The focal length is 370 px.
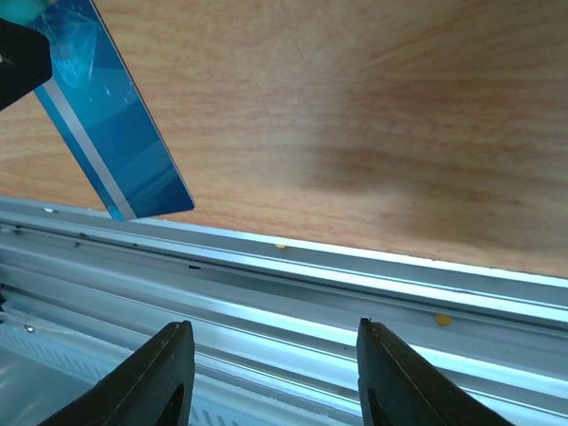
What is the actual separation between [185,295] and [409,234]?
0.376 feet

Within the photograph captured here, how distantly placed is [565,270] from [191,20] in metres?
0.129

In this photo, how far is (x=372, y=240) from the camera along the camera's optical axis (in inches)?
4.95

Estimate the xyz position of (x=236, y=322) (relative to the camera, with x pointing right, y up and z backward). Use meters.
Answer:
(-0.023, -0.053, -0.179)

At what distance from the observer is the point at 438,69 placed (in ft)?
0.301

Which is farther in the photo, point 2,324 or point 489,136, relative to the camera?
point 2,324

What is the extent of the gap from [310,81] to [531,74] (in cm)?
5.3

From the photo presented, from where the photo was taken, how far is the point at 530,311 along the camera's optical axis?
0.136 m

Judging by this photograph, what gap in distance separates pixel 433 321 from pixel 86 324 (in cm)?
21.7

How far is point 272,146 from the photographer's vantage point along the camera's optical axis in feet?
0.398

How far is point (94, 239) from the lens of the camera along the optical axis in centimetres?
22.6

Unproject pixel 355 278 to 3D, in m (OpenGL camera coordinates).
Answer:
(0.030, -0.028, -0.160)

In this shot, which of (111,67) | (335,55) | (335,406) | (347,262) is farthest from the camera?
(335,406)

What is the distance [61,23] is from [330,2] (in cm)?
9.8

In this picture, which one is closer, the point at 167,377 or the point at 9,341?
the point at 167,377

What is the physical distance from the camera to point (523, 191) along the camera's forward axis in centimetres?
9.9

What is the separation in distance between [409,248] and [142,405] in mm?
89

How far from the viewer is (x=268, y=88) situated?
11.1 centimetres

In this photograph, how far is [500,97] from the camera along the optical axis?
0.295 feet

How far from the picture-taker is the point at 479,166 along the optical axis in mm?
100

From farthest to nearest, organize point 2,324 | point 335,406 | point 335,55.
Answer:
1. point 2,324
2. point 335,406
3. point 335,55

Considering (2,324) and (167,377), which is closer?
(167,377)

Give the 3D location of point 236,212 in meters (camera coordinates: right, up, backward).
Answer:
(-0.018, 0.000, -0.143)
